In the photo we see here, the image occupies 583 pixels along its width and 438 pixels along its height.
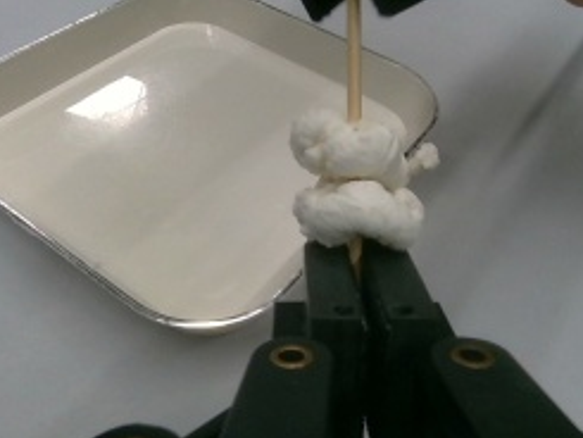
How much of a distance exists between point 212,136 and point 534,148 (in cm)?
13.7

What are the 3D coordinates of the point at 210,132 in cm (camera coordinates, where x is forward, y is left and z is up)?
(21.1, 3.3, 3.5)

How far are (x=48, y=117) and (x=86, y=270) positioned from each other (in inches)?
3.70

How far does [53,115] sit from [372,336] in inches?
7.10

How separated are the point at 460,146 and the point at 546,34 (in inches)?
4.69

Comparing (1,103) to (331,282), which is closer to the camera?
(331,282)

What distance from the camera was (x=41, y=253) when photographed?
16.9cm

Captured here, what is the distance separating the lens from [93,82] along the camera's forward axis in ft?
0.742

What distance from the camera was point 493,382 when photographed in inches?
2.45

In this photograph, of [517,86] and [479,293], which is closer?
[479,293]

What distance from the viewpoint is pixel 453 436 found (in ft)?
0.198

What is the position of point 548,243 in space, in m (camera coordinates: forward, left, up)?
(0.188, -0.094, -0.009)

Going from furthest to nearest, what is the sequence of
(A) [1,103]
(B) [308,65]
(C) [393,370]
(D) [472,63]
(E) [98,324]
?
(D) [472,63] → (B) [308,65] → (A) [1,103] → (E) [98,324] → (C) [393,370]

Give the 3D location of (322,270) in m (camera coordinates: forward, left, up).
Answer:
(0.087, -0.005, -0.009)

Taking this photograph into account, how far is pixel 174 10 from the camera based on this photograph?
256 mm

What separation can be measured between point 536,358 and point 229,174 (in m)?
0.122

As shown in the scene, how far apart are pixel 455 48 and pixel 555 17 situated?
0.254ft

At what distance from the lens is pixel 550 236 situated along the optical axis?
0.625ft

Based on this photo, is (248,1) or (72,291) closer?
(72,291)

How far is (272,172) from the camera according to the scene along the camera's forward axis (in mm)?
199

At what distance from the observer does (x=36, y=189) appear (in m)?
0.185

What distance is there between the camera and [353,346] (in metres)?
0.075

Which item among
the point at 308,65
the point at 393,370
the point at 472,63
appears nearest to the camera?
the point at 393,370
